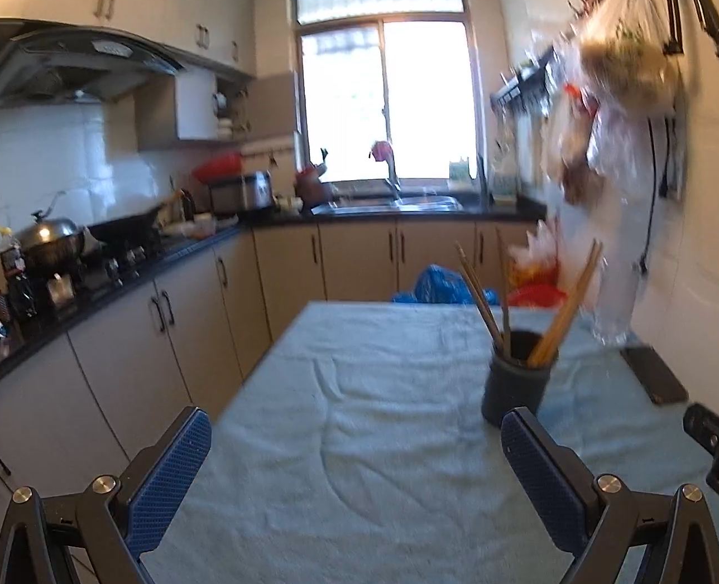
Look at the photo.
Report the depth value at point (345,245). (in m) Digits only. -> 1.617
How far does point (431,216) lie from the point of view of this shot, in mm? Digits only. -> 1501
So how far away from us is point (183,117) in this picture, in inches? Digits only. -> 53.2
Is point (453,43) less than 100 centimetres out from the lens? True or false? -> False.
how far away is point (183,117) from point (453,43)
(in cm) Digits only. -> 164.6
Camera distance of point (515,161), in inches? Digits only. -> 65.7
